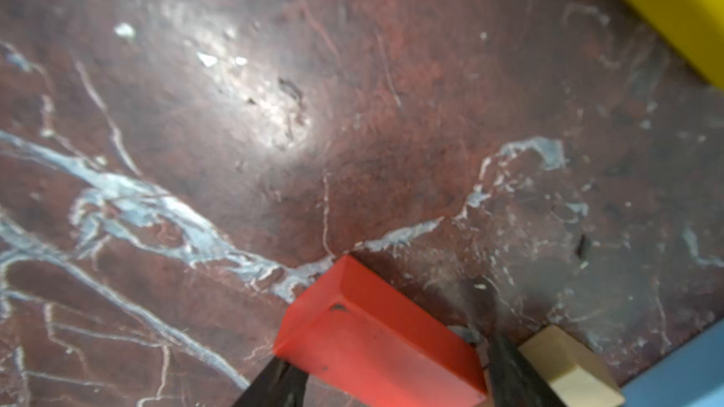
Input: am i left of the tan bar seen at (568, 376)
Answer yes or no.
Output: Yes
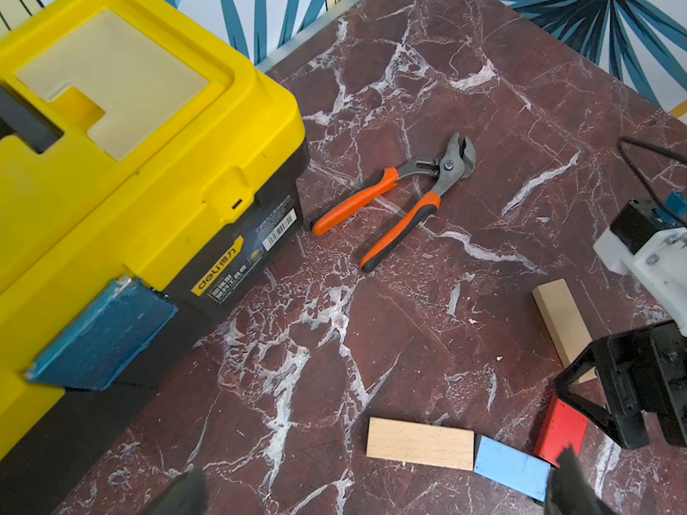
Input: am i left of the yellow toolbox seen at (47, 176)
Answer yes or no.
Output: No
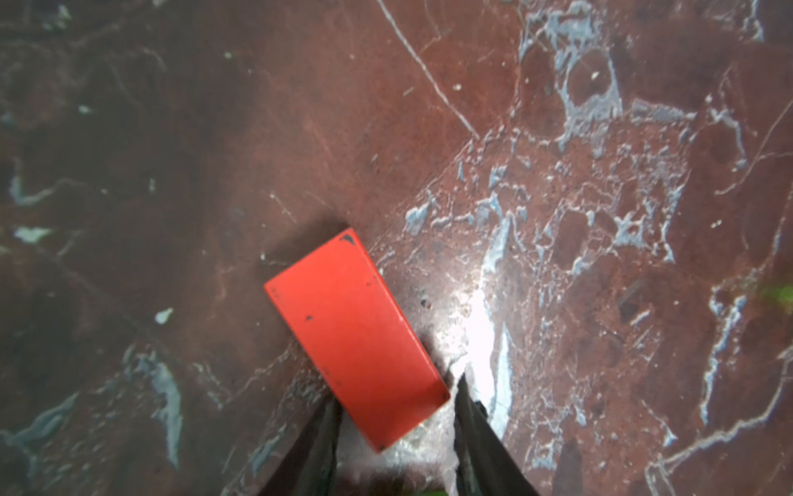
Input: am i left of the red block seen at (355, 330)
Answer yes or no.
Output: No
